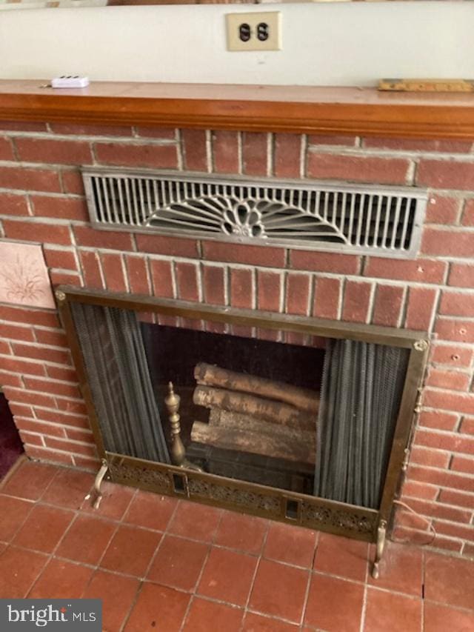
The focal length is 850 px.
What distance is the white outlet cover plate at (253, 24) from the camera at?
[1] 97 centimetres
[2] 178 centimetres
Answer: [2]
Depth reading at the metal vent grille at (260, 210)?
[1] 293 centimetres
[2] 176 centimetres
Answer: [2]
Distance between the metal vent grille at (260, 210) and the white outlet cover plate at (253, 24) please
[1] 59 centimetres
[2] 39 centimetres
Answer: [2]
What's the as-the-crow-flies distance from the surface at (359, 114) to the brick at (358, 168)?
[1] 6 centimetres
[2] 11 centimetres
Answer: [2]
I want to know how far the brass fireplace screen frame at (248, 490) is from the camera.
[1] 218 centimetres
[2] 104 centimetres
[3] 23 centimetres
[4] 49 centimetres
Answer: [1]
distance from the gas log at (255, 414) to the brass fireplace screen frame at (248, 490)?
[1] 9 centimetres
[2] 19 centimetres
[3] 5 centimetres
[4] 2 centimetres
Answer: [2]
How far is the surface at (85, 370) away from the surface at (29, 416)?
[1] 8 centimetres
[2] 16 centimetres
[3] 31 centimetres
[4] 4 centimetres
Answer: [3]
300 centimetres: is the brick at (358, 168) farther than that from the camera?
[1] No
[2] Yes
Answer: [1]
